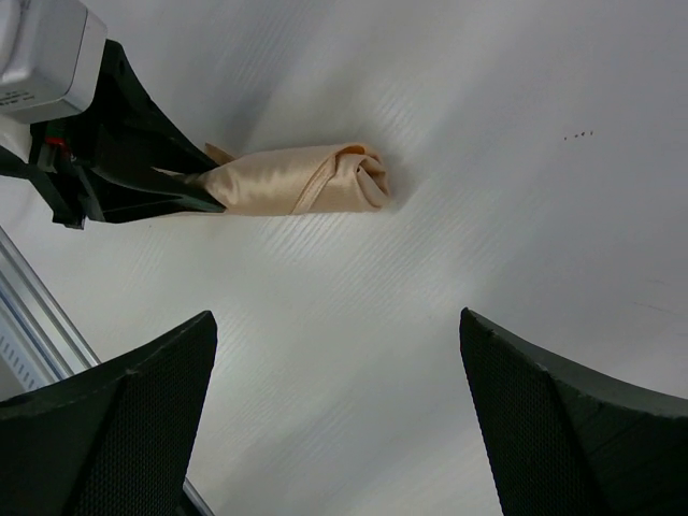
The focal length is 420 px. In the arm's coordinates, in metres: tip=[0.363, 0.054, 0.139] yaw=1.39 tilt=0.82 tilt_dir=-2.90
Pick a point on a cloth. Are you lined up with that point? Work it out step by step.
Cloth: at (333, 177)
Where the gripper would land if lowered straight down: (421, 265)
Gap right in the image ≈ -0.047 m
Gap up in the image ≈ 0.055 m
Image right, in the arm's axes = (cos(yaw), sin(yaw)) = (cos(1.39), sin(1.39)) = (0.180, 0.984)
Image up, in the arm's axes = (-sin(yaw), cos(yaw)) = (-0.984, 0.180)
Move = gap right · image right + gap up · image up = -0.047 · (0.180, 0.984) + 0.055 · (-0.984, 0.180) = (-0.063, -0.036) m
Target = tip + move = (0.363, 0.054) + (-0.063, -0.036) = (0.300, 0.018) m
Distance to move = √((-0.063)² + (-0.036)²) = 0.073 m
Lined up (within 0.02 m)? 0.073 ≥ 0.02, so no
